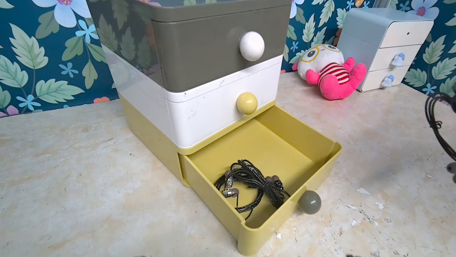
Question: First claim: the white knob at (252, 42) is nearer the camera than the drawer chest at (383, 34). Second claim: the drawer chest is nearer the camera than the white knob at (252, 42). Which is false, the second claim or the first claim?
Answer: The second claim

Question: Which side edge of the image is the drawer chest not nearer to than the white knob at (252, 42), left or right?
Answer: Left

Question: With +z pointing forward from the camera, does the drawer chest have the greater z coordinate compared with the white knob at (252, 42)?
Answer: Yes

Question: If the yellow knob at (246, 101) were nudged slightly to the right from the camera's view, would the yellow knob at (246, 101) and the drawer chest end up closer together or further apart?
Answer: Closer together

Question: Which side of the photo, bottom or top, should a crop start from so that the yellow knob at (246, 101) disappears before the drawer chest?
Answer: Bottom

